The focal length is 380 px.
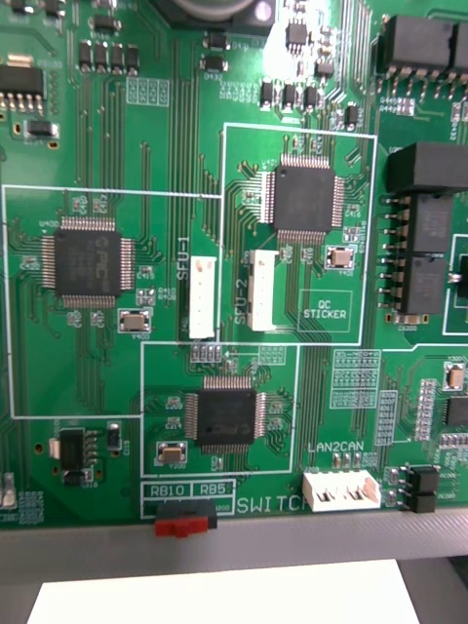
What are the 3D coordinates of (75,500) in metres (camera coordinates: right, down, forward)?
(-0.026, 0.032, 0.065)

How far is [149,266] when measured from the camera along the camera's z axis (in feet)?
0.199

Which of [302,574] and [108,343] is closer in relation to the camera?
[108,343]

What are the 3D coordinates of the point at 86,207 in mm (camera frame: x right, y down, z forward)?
(-22, -16, 58)

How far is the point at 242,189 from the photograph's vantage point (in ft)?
0.200

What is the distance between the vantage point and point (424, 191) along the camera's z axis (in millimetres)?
60

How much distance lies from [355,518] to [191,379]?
0.042 m

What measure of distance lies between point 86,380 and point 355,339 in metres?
0.046

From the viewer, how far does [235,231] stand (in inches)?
2.43

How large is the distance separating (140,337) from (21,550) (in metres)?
0.043

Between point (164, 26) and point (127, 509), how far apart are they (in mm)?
78

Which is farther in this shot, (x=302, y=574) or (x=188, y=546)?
(x=302, y=574)

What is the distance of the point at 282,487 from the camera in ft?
0.227

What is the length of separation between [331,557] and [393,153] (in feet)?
0.243

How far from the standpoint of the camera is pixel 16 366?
0.198ft

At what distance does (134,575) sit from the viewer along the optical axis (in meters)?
0.068

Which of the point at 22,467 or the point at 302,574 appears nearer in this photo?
the point at 22,467

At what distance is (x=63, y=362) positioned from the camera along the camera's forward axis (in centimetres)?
6.1

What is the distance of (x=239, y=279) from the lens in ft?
0.206

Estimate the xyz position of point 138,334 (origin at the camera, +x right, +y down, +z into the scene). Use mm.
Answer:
(-14, 4, 62)
